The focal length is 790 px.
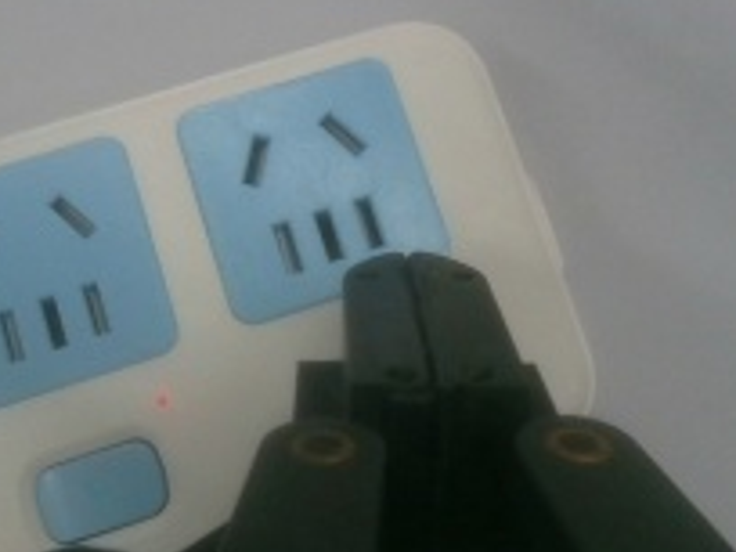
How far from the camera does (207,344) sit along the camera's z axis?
113 millimetres

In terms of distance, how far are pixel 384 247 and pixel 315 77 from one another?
0.093 ft

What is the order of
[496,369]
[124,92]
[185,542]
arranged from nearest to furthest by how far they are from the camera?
[496,369], [185,542], [124,92]

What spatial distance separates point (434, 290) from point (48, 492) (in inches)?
2.47

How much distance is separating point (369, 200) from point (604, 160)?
0.059 meters

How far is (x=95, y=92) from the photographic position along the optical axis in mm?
146

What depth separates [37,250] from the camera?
113 millimetres

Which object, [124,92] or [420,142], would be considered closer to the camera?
[420,142]

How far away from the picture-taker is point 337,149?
11.8 centimetres

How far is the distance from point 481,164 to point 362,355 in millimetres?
51

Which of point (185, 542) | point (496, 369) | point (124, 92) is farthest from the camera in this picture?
point (124, 92)

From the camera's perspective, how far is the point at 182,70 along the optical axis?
0.148 m

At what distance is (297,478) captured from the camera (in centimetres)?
6.7

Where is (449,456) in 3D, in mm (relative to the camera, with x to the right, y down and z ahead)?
(8, 18, 78)

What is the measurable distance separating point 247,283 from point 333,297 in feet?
0.042

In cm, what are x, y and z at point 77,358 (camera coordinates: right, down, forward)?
(-4.2, 1.2, 11.1)

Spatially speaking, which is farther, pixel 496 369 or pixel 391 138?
pixel 391 138

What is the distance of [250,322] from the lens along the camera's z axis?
11.4cm

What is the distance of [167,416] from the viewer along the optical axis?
0.365ft

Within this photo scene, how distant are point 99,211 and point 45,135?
0.015m

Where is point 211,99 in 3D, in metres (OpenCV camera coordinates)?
(-0.024, -0.027, 0.118)

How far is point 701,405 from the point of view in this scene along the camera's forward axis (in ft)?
0.488
